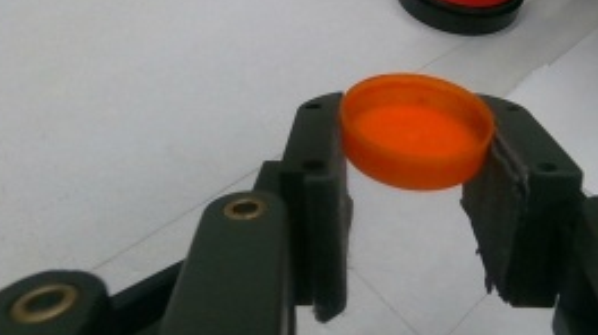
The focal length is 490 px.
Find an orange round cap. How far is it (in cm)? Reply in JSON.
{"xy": [415, 121], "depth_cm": 11.1}
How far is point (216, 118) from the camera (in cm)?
19.8
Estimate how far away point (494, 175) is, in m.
0.098
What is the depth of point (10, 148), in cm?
17.8
